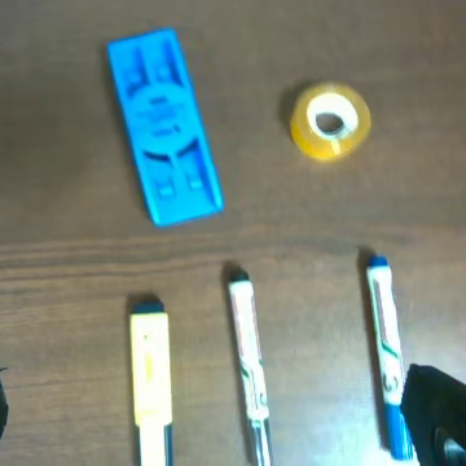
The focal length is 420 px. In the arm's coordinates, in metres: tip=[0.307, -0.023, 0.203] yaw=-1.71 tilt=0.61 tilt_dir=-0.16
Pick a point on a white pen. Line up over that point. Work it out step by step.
White pen: pixel (245, 350)
Spot straight below the gripper: (205, 331)
Error right in the image ≈ 0.028 m
Error up in the image ≈ -0.012 m
Image right, in the arm's axes = (cos(yaw), sin(yaw)) = (cos(-1.71), sin(-1.71)) = (-0.139, -0.990)
Image up, in the arm's axes = (-sin(yaw), cos(yaw)) = (0.990, -0.139)
Move = error right × image right + error up × image up = 0.028 × (-0.139, -0.990) + (-0.012) × (0.990, -0.139) = (-0.016, -0.026) m
New position = tip + move = (0.307, -0.023) + (-0.016, -0.026) = (0.291, -0.049) m
Distance to move = √((-0.016)² + (-0.026)²) = 0.031 m
Lined up before the move (within 0.02 m)? 0.031 ≥ 0.02, so no
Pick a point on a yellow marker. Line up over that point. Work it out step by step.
Yellow marker: pixel (149, 374)
Spot straight below the gripper: (205, 331)
Error right in the image ≈ -0.038 m
Error up in the image ≈ -0.029 m
Image right, in the arm's axes = (cos(yaw), sin(yaw)) = (cos(-1.71), sin(-1.71)) = (-0.139, -0.990)
Image up, in the arm's axes = (-sin(yaw), cos(yaw)) = (0.990, -0.139)
Move = error right × image right + error up × image up = -0.038 × (-0.139, -0.990) + (-0.029) × (0.990, -0.139) = (-0.023, 0.042) m
New position = tip + move = (0.307, -0.023) + (-0.023, 0.042) = (0.284, 0.019) m
Distance to move = √((-0.023)² + 0.042²) = 0.048 m
Lined up before the move (within 0.02 m)? 0.048 ≥ 0.02, so no
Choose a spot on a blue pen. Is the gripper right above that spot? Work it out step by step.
Blue pen: pixel (383, 344)
Spot straight below the gripper: (205, 331)
Error right in the image ≈ 0.125 m
Error up in the image ≈ -0.009 m
Image right, in the arm's axes = (cos(yaw), sin(yaw)) = (cos(-1.71), sin(-1.71)) = (-0.139, -0.990)
Image up, in the arm's axes = (-sin(yaw), cos(yaw)) = (0.990, -0.139)
Move = error right × image right + error up × image up = 0.125 × (-0.139, -0.990) + (-0.009) × (0.990, -0.139) = (-0.026, -0.122) m
New position = tip + move = (0.307, -0.023) + (-0.026, -0.122) = (0.281, -0.145) m
Distance to move = √((-0.026)² + (-0.122)²) = 0.125 m
Lined up (within 0.02 m)? 0.125 ≥ 0.02, so no
